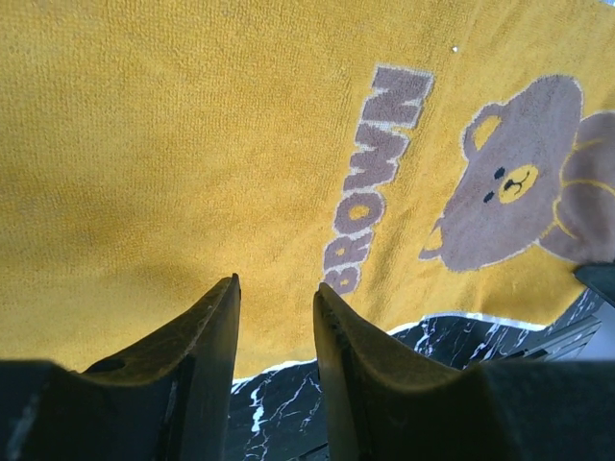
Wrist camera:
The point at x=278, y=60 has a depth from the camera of 164 mm.
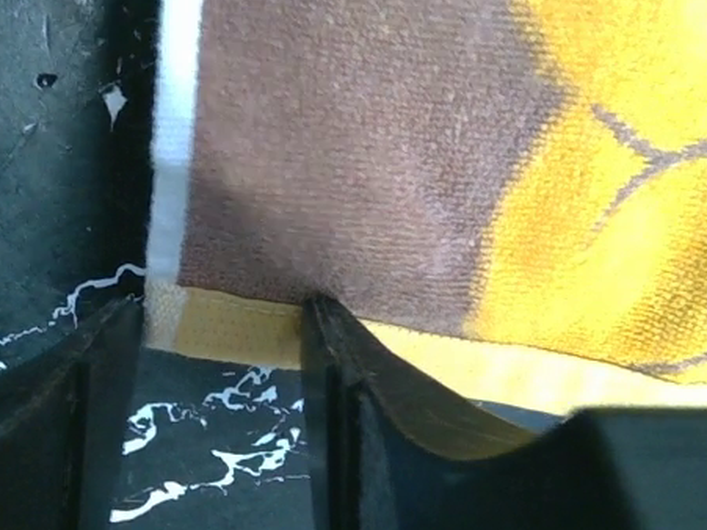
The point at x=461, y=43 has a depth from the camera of 126 mm.
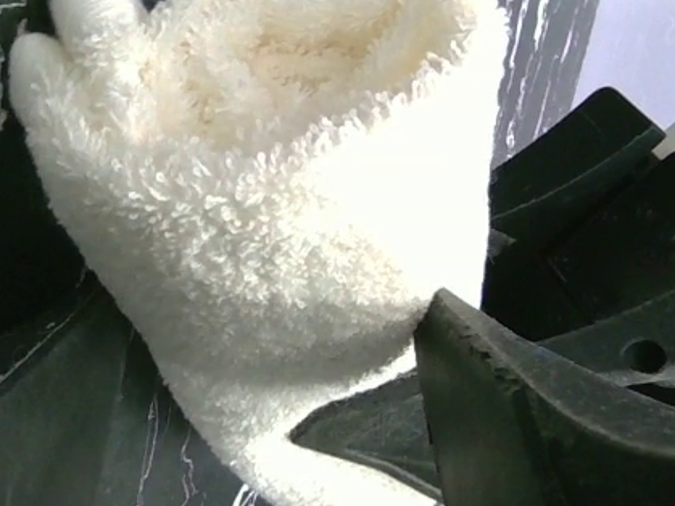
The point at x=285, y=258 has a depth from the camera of 110 mm.
